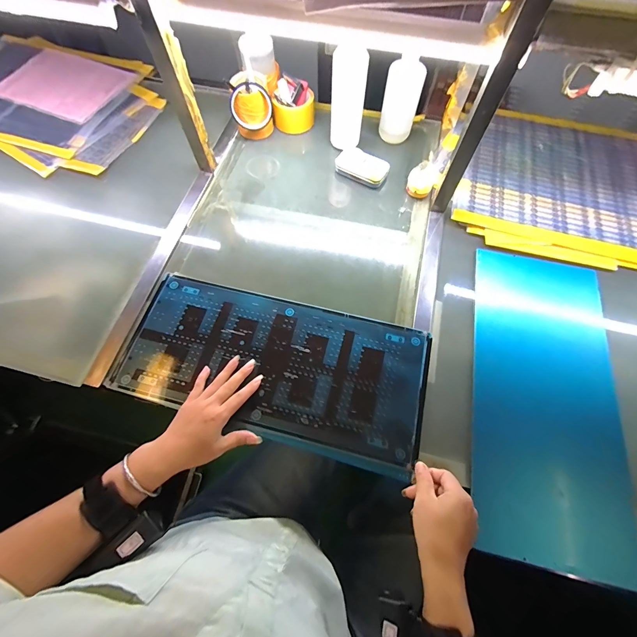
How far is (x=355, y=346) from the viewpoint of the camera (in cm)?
51.8

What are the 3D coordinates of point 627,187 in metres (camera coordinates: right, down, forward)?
(0.659, -0.280, 0.660)

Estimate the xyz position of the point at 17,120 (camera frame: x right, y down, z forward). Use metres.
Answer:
(-0.699, -0.460, 0.716)

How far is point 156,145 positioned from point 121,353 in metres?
0.508

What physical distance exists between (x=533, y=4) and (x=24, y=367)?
854 millimetres

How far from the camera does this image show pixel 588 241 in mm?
598

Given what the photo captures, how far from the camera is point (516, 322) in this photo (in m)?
0.598

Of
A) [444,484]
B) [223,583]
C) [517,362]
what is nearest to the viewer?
[223,583]

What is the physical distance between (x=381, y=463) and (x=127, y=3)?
75.5 centimetres

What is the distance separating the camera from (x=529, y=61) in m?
1.322

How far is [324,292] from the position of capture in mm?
578

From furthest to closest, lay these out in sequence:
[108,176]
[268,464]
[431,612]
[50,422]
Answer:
[50,422], [108,176], [268,464], [431,612]

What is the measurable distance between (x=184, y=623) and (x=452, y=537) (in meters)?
0.275

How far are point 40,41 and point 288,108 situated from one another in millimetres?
674

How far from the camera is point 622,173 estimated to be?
26.58 inches

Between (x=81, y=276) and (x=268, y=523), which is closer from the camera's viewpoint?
(x=268, y=523)

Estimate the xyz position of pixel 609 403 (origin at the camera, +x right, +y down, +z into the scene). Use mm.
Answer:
(452, 132, 480)

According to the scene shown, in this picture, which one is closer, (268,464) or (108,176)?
(268,464)

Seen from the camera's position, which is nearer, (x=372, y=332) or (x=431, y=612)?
(x=431, y=612)

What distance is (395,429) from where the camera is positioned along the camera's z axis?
1.525ft

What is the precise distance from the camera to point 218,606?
0.218 meters

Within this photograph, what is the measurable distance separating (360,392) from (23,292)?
625 mm

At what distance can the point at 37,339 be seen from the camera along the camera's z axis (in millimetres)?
534
